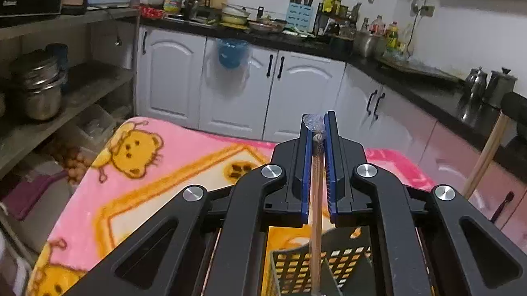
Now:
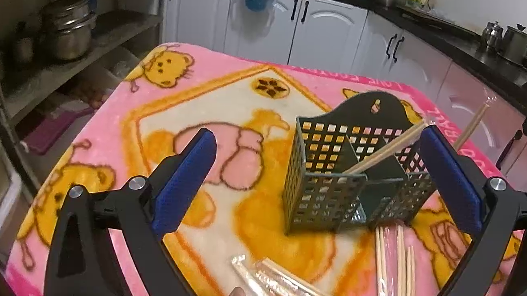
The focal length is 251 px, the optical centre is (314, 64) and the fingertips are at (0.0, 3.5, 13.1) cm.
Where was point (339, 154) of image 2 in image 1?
[319, 274]
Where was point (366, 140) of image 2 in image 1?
[345, 263]
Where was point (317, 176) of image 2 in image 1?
out of view
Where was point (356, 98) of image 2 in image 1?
[335, 231]
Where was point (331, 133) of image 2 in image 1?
[308, 260]
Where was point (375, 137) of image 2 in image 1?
[356, 254]
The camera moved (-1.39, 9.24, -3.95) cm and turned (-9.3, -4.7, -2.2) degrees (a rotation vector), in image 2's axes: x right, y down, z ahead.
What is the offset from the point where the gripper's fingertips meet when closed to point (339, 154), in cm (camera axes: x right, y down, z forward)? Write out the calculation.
In image 1: (319, 274)
Lens distortion: too large to triangulate
Depth ≈ 28.3 cm
Right of the camera ≈ 3.0 cm
Down from the camera ≈ 10.7 cm
Offset = (right, down, depth) - fingertips = (3.0, 10.7, 28.3) - (0.0, 3.5, 13.1) = (3.0, 7.2, 15.2) cm
Between the fingers? no
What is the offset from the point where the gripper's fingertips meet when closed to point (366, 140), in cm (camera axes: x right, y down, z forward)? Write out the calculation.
In image 1: (345, 263)
Lens distortion: too large to triangulate
Depth ≈ 29.2 cm
Right of the camera ≈ 6.4 cm
Down from the camera ≈ 9.3 cm
Offset = (right, down, depth) - fingertips = (6.4, 9.3, 29.2) - (0.0, 3.5, 13.1) = (6.4, 5.8, 16.1) cm
Between the fingers? no
